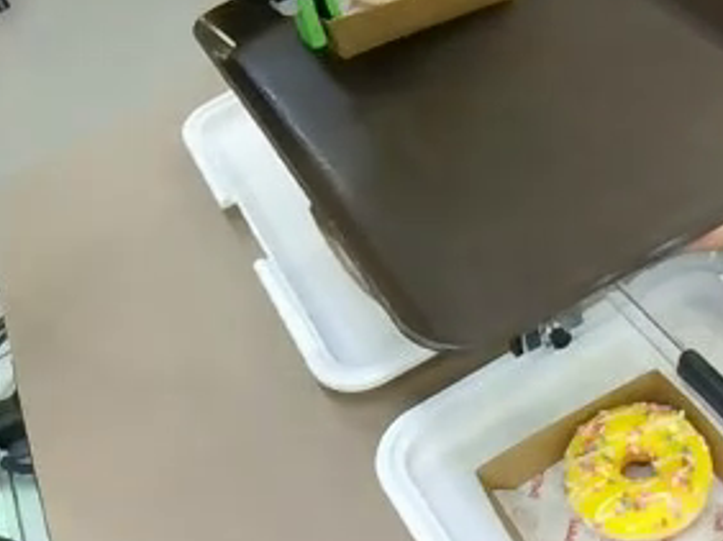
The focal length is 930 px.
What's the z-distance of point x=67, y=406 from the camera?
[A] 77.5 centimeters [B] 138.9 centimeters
[A] 77.5 centimeters
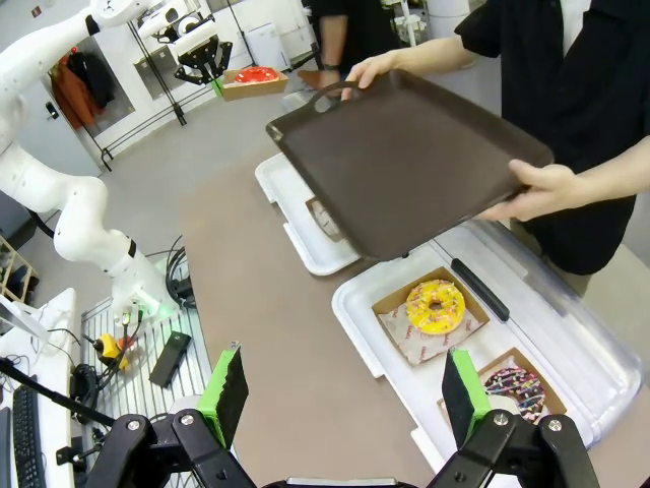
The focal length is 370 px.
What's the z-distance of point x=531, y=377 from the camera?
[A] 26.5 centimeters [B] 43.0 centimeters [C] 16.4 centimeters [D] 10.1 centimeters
[B] 43.0 centimeters
